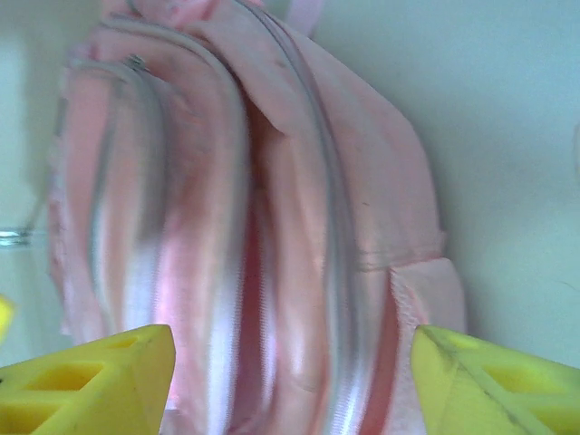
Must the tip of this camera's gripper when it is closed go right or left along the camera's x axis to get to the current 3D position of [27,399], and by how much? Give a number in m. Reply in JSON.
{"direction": "left", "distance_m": 0.045}

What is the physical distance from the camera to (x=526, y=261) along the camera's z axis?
0.17 meters

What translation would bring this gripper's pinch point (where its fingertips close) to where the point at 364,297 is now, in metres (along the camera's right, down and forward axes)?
(0.032, 0.001, 0.058)

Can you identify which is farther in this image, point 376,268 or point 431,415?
point 376,268

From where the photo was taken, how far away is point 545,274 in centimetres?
16.4

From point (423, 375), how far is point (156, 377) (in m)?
0.07

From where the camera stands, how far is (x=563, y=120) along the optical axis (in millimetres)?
159

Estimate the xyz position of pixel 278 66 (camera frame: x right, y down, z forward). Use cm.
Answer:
(-0.4, -7.0, 16.7)

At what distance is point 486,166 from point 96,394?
18.9 centimetres

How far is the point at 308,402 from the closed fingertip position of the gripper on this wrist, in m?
0.08

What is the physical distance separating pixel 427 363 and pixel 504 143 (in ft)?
0.45

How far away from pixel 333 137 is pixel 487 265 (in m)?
0.10

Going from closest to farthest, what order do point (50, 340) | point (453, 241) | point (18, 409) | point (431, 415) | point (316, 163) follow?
point (18, 409) < point (431, 415) < point (316, 163) < point (453, 241) < point (50, 340)

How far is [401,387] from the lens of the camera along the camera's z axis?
0.510 feet

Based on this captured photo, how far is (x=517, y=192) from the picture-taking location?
171 millimetres

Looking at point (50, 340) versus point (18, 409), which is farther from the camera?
point (50, 340)

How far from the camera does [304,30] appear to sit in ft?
0.85

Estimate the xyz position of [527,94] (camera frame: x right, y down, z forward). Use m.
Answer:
(0.115, -0.058, 0.168)

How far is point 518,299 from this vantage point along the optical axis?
0.17 m

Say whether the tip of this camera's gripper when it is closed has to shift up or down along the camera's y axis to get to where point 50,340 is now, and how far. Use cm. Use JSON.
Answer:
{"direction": "down", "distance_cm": 20.1}

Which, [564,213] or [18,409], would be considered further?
[564,213]

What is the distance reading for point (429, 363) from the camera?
0.08m

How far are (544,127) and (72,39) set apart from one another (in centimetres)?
57.4

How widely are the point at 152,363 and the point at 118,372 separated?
0.01 metres

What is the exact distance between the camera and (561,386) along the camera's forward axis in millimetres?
63

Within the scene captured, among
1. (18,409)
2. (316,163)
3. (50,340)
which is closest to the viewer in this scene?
(18,409)

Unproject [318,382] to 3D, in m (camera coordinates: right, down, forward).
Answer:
(0.013, 0.071, 0.150)
